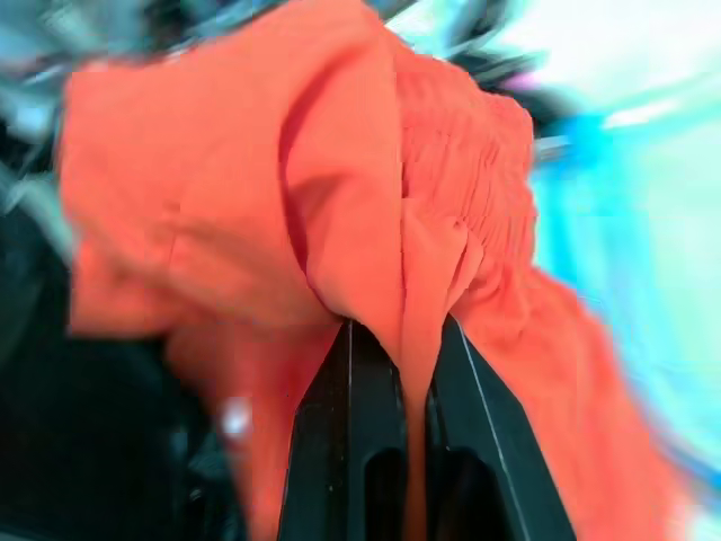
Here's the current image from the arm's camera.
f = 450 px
In camera coordinates, the point at x=309, y=422 has a depth of 6.3 centimetres.
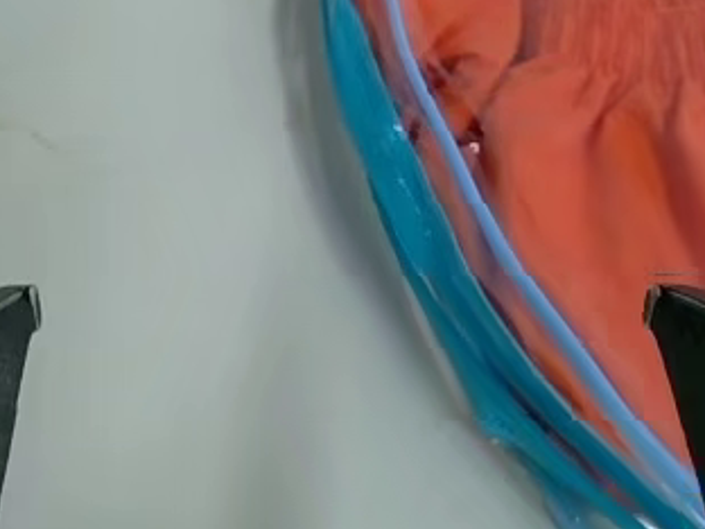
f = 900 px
In camera coordinates, the point at x=100, y=114 has a depth of 25.9 centimetres.
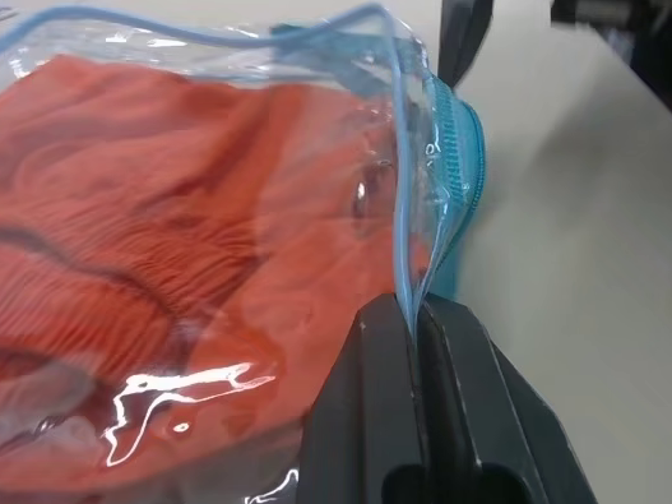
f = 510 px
In camera coordinates, the point at x=172, y=313 has a depth of 12.2 centimetres.
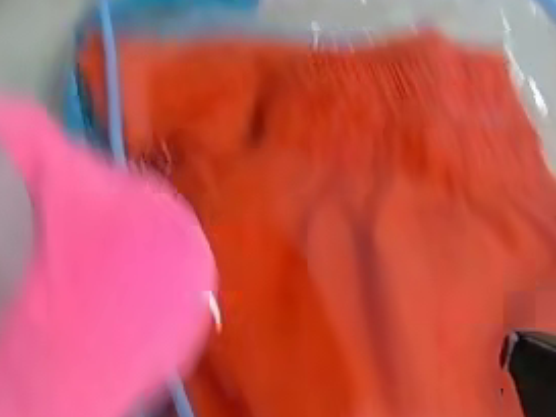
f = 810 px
In camera coordinates, the point at x=345, y=214 has a depth of 25.1 centimetres.
